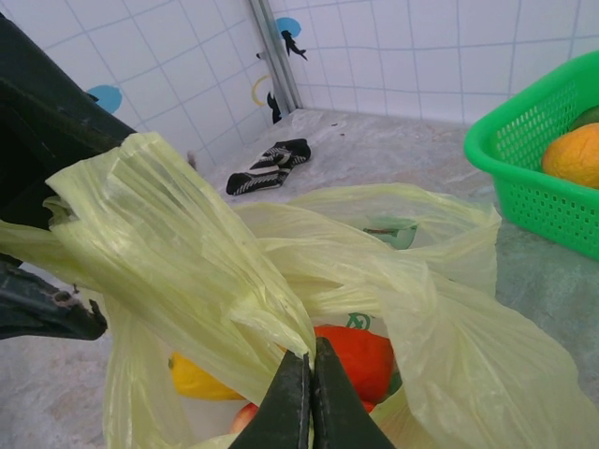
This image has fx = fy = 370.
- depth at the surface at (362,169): 561 millimeters
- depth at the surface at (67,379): 420 millimeters
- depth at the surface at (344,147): 633 millimeters
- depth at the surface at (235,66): 773 millimeters
